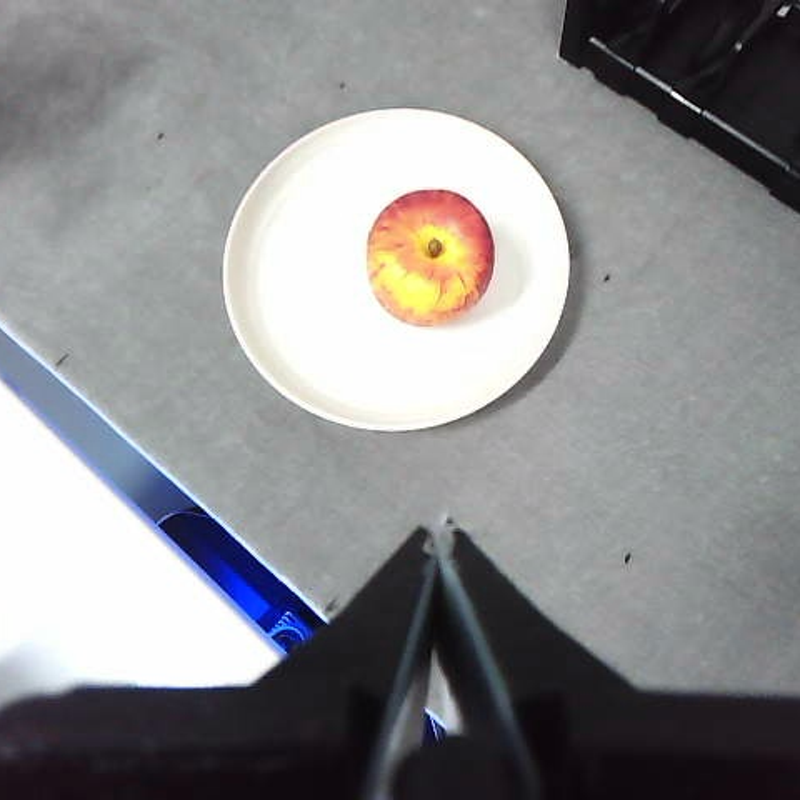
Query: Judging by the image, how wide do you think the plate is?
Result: 20.4 centimetres or so.
